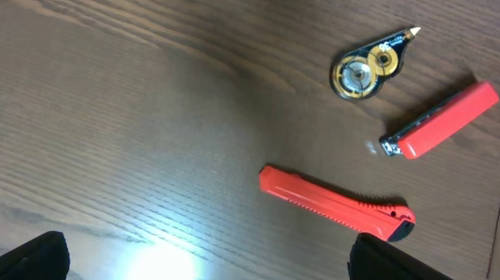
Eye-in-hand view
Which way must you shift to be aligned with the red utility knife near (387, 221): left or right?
Right
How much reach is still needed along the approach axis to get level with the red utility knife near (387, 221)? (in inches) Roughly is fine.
Approximately 6in
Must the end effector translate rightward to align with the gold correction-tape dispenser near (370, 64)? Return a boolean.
True
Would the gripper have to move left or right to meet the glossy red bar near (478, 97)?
Right
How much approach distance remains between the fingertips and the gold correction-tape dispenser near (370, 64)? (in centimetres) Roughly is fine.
Approximately 22cm
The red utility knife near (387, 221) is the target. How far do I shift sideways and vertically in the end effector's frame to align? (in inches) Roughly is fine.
Right 7in, down 5in
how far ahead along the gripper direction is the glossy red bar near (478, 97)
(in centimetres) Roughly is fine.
Approximately 18cm
